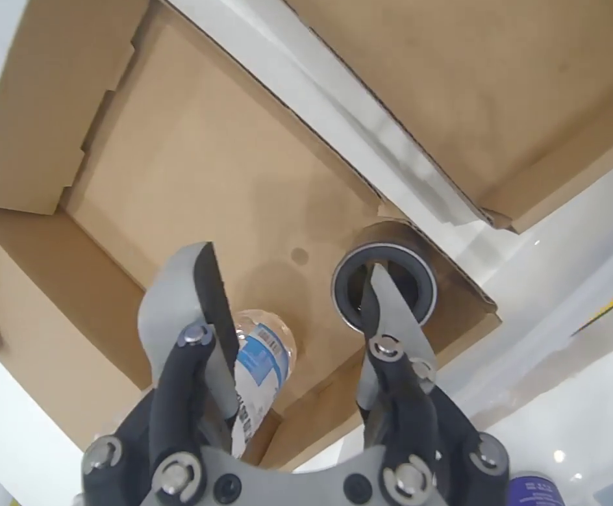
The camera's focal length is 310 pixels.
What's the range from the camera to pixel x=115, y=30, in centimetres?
I'd say 20.9 centimetres.
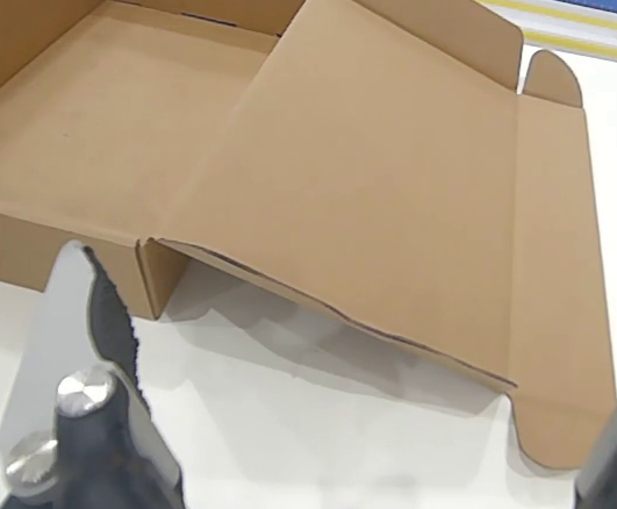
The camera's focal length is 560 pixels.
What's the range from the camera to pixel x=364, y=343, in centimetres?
I'd say 32.4 centimetres.
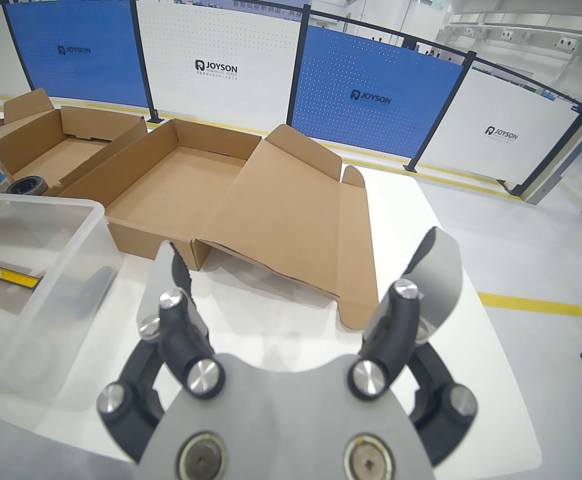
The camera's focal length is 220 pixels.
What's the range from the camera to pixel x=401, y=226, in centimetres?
I'd say 45.0 centimetres.
